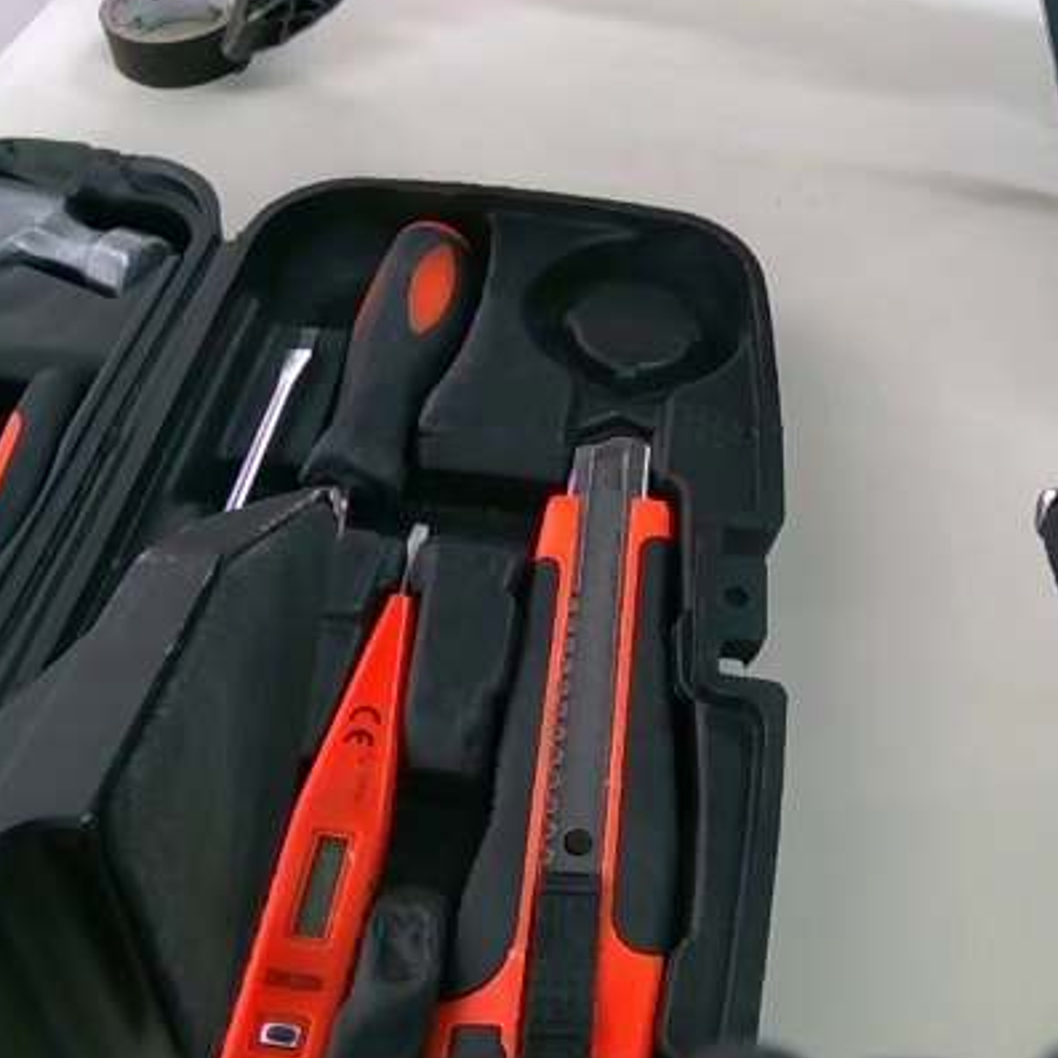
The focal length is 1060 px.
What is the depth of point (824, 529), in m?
0.255
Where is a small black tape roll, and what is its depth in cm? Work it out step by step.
Pixel: (163, 22)
Edges: (107, 39), (226, 23)
Size in the image = √((226 - 107)² + (39 - 23)²) = 120 px
Actual size ≈ 4.0 cm
Distance = focal length · actual size / size in the image = 1060 · 4.0 / 120 = 35.3 cm
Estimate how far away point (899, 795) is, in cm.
21.5
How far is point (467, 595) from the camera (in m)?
0.218
